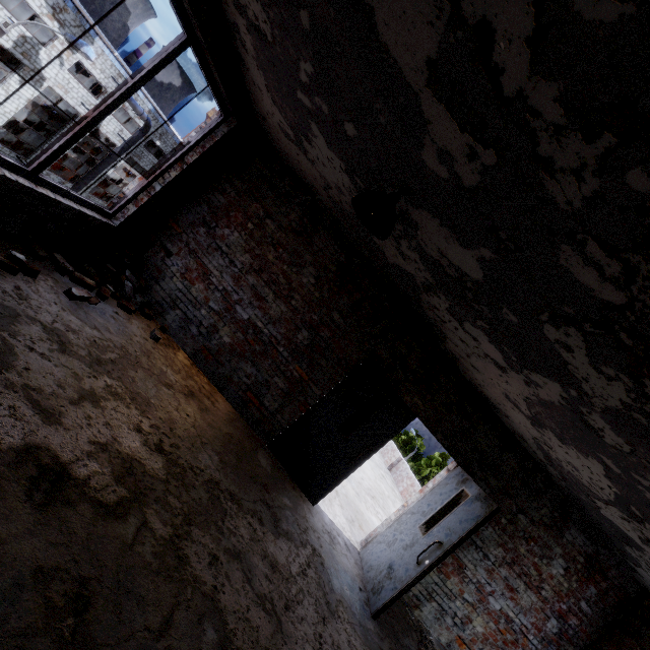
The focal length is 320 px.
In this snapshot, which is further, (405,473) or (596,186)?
(405,473)

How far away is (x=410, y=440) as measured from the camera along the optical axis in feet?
166

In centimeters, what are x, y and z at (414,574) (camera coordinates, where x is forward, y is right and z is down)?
(424, 117, 325)

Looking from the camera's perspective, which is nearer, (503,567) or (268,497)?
(268,497)

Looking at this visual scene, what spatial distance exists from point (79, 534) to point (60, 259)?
3.30m

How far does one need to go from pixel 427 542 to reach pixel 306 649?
229 centimetres

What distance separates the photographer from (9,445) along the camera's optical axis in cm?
204

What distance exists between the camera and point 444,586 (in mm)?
5414

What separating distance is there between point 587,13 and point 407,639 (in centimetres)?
648

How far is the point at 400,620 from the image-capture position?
15.9ft

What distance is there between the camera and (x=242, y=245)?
5.23 m

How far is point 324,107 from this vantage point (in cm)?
278

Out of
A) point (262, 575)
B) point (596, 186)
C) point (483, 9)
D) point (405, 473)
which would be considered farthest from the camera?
point (405, 473)

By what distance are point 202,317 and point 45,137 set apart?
28.7 meters

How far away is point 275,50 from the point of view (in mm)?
2777

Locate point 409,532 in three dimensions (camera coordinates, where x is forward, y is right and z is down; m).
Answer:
(4.91, 1.28, 3.14)

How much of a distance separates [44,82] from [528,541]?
3182cm

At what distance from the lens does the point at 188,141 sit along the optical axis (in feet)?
14.4

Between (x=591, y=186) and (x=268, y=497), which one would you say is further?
(x=268, y=497)

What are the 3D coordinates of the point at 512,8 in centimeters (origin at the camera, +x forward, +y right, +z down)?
(114, 66, -111)

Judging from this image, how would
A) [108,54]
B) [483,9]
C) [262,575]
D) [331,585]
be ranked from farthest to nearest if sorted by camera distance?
[108,54] > [331,585] > [262,575] > [483,9]

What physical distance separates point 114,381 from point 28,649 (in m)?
2.18

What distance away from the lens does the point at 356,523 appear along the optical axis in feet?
20.4
